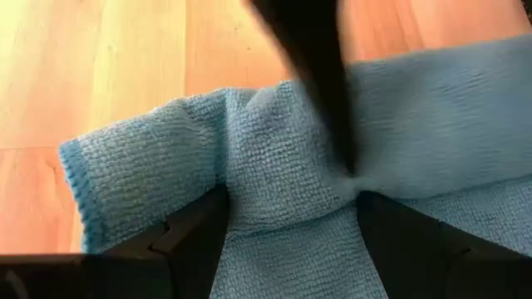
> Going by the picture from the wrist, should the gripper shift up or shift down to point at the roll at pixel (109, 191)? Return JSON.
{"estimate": "up"}
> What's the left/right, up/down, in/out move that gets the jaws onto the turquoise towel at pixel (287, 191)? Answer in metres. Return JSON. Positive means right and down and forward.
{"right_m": -0.003, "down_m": -0.008, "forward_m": -0.008}
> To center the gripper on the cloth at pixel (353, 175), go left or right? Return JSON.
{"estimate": "right"}
